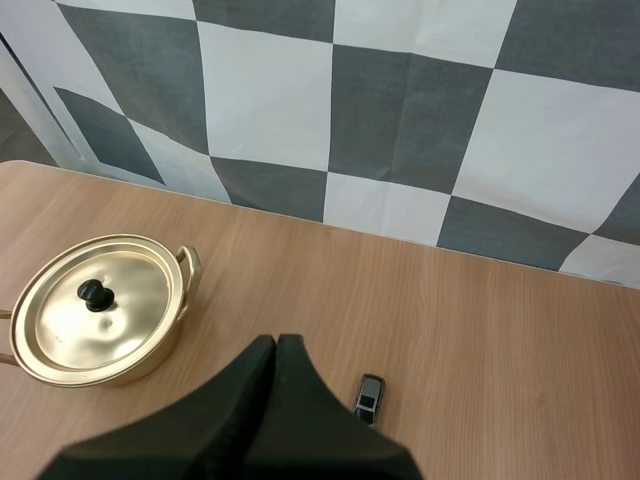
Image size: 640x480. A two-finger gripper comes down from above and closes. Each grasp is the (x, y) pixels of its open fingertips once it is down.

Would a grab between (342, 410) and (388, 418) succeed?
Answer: Yes

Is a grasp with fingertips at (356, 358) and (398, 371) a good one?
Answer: No

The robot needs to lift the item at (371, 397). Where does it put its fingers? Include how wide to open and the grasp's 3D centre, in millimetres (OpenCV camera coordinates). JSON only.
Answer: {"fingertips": [[346, 391], [391, 406]], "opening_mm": 48, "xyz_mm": [48, 161, 403]}

